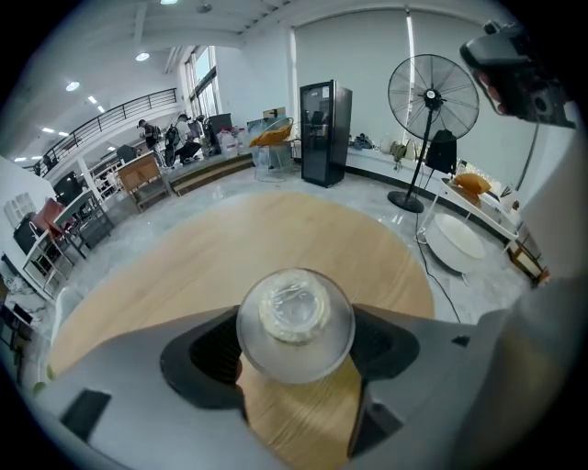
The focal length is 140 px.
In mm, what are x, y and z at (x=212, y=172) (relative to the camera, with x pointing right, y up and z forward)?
(-1437, 1124, 2148)

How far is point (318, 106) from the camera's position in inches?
41.72

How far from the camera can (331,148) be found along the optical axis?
49.93 inches

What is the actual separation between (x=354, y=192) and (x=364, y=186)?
0.279 m

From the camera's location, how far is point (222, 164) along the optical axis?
2.351 meters

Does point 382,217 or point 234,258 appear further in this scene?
point 382,217

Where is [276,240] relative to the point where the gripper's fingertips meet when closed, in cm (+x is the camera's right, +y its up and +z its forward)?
(-3.7, 4.3, 12.4)

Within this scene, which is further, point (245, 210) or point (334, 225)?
point (245, 210)

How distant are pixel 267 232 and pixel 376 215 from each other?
3.914 ft

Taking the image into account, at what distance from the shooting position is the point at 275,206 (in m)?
0.321

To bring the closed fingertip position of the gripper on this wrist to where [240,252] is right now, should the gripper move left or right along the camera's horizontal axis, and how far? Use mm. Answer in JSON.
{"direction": "left", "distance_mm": 94}

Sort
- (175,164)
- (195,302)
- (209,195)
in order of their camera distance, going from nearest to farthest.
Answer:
(195,302) → (209,195) → (175,164)

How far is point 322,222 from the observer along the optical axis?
10.49 inches

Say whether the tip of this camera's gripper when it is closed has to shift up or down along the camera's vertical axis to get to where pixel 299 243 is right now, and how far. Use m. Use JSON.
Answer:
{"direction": "up", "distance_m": 0.039}

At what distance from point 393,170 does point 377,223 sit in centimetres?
193.2

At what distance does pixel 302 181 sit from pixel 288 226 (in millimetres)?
1646

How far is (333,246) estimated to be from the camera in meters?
0.218

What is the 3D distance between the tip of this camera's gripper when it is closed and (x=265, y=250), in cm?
12.5

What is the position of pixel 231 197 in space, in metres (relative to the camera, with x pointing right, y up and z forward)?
(-0.175, 0.107, 0.371)

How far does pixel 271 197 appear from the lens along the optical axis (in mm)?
355

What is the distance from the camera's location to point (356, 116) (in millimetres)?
1555

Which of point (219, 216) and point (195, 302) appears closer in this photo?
point (195, 302)

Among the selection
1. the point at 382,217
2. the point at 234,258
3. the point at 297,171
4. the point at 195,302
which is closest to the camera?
the point at 195,302

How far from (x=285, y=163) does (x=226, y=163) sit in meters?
1.171

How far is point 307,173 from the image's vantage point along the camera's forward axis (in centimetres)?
163.2

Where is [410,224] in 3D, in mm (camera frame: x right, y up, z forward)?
(1036, 94, 1016)

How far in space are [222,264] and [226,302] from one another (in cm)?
6.5
